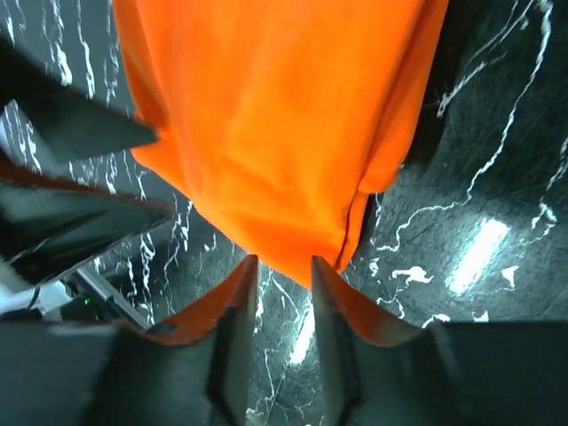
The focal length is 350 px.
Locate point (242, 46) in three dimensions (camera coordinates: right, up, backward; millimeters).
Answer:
(-23, 89, -180)

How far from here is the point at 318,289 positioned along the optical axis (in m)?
0.111

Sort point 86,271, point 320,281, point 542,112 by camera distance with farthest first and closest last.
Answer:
1. point 86,271
2. point 542,112
3. point 320,281

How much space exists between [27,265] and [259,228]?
124mm

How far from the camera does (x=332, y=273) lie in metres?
0.119

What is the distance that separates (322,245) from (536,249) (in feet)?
0.349

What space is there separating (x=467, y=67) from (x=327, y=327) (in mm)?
134

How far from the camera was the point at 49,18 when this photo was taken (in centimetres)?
35.3

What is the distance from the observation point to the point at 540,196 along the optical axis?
5.98 inches

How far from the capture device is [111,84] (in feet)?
1.069

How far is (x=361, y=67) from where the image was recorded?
146 mm

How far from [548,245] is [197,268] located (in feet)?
0.929

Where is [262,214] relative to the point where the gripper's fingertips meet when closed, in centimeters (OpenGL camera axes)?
(-1.4, 2.1, -6.1)

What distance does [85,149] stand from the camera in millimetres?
253

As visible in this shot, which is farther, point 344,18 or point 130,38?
point 130,38

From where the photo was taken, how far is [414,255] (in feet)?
0.651

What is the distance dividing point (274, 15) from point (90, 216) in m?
0.136

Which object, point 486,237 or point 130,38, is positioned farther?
point 130,38

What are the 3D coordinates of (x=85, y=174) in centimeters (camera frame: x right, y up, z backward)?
(-25.1, 5.3, -42.9)

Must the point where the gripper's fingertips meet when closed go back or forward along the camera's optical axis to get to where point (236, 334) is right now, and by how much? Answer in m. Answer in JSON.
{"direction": "back", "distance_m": 0.068}

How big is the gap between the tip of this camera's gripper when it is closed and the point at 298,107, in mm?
77

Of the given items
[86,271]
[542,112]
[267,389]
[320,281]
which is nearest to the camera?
[320,281]

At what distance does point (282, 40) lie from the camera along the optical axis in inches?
6.40

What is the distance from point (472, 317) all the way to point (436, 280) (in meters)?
0.027

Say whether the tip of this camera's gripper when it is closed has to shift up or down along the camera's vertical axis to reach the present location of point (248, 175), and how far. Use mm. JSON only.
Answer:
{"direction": "up", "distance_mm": 44}

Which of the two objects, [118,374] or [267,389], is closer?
[118,374]

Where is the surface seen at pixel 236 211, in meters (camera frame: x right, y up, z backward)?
(-0.032, 0.003, -0.217)
